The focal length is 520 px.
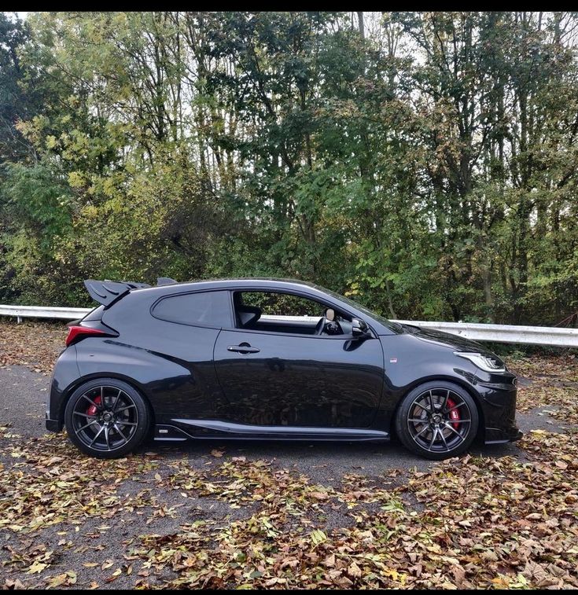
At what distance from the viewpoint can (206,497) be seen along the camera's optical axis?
3.98 m

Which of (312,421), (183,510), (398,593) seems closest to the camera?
(398,593)

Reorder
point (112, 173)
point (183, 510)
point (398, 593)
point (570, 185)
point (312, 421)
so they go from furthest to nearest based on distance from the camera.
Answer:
point (112, 173) → point (570, 185) → point (312, 421) → point (183, 510) → point (398, 593)

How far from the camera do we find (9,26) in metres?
18.8

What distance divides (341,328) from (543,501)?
2167 millimetres

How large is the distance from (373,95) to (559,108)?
3.66m

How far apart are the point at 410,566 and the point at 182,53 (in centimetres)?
1496

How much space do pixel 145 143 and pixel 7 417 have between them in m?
11.0

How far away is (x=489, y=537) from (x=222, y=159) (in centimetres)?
1256

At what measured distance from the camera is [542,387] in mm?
7461

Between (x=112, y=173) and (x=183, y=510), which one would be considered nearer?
(x=183, y=510)

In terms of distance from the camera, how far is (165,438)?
4.77 m

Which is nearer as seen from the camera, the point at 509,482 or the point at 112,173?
the point at 509,482

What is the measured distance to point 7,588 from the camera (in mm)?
2875

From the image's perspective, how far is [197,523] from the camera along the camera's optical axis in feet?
11.8

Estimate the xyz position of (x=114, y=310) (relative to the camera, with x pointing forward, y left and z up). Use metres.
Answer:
(5.02, 1.70, -0.12)

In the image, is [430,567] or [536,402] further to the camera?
[536,402]

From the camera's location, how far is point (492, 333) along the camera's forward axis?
900 centimetres

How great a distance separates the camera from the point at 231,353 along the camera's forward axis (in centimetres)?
474

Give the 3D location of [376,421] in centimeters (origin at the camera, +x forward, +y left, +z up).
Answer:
(470, -79, -113)

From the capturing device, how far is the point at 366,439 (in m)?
4.69

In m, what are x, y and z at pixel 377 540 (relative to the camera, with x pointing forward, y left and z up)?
(3.31, -0.56, -1.56)

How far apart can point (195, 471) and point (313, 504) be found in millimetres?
1190
